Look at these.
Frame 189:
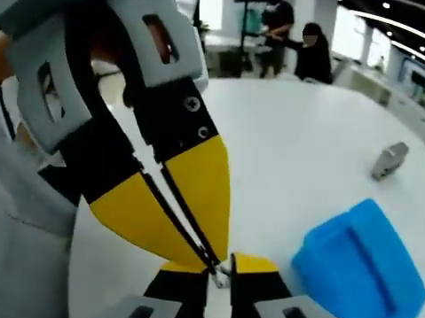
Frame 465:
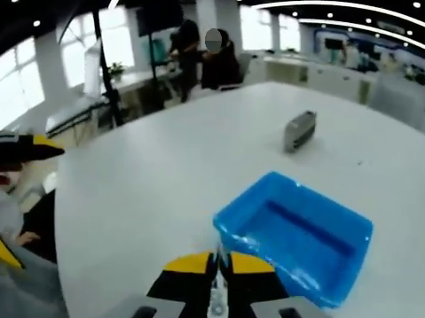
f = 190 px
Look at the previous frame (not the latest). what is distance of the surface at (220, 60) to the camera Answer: About 222.0 cm from the camera.
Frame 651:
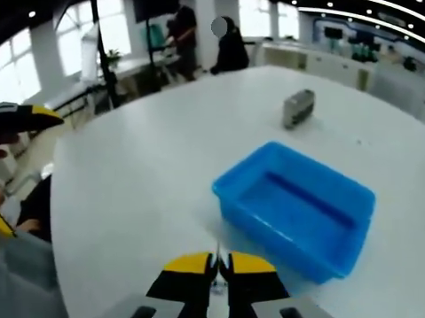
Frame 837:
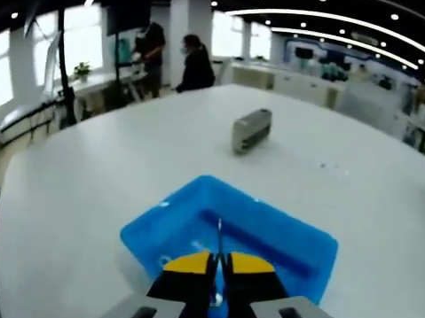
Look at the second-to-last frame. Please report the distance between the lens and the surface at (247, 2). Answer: It's roughly 338.6 cm from the lens.
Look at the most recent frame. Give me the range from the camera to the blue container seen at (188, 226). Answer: The blue container seen at (188, 226) sits about 21.4 cm away.
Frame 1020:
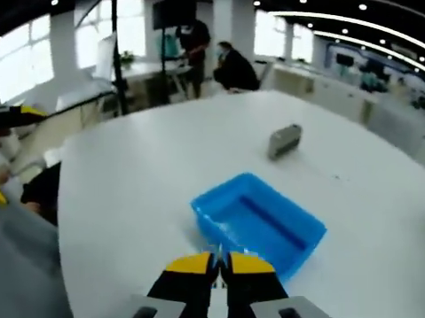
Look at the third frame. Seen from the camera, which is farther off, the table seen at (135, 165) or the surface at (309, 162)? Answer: Looks like the table seen at (135, 165).
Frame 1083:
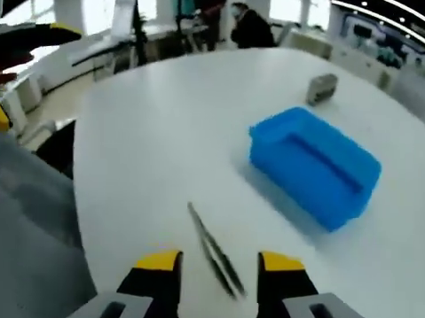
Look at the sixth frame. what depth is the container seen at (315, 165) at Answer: Somewhere near 25.2 cm.
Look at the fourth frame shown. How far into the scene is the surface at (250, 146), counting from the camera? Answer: Maybe 36.7 cm.
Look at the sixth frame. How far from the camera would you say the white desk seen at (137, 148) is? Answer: Maybe 28.5 cm.
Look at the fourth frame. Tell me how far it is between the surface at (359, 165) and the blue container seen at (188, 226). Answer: It's about 39.2 cm.
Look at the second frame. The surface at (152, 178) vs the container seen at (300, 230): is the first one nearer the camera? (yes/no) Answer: no
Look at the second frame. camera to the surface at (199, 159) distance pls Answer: The depth is 40.5 cm.
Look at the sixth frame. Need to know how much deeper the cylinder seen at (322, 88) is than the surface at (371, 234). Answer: 18.9 cm farther.
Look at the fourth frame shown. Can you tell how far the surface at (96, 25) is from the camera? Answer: Roughly 246.5 cm from the viewpoint.
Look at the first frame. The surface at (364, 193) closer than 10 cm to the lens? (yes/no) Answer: no
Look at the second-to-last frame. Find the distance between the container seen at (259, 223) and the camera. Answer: 29.2 cm.
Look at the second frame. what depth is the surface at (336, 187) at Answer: Looks like 28.6 cm.
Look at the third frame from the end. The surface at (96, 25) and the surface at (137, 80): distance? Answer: Somewhere around 236.4 cm.
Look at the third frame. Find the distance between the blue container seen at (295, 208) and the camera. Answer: It's 22.5 cm away.
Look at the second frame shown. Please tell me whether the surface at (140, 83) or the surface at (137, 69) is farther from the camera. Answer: The surface at (137, 69) is more distant.
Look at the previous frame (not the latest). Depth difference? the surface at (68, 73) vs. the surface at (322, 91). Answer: Roughly 63.7 cm.
